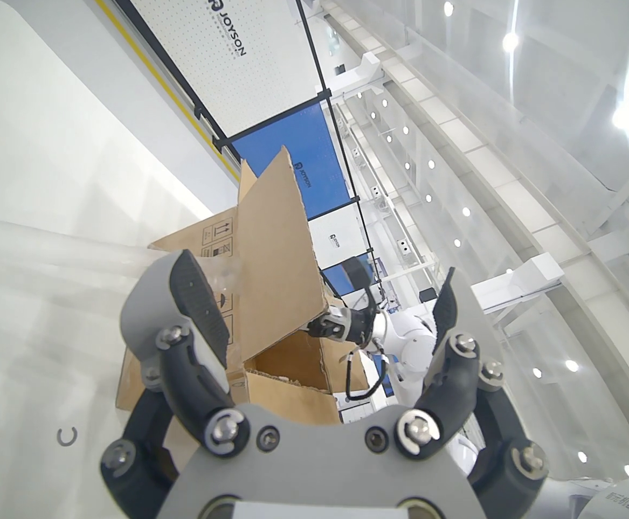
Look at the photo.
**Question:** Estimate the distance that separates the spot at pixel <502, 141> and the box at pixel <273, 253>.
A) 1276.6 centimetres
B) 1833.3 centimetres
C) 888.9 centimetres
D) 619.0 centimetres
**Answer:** D) 619.0 centimetres

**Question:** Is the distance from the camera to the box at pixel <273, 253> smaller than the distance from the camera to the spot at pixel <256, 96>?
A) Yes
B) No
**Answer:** A) Yes

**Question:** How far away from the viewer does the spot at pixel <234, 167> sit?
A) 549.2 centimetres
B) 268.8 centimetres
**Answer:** B) 268.8 centimetres

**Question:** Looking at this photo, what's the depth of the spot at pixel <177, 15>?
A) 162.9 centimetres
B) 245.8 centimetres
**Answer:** A) 162.9 centimetres

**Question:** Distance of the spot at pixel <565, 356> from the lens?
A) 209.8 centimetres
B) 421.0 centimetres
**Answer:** B) 421.0 centimetres

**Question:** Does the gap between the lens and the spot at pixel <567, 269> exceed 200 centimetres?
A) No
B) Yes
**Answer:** B) Yes

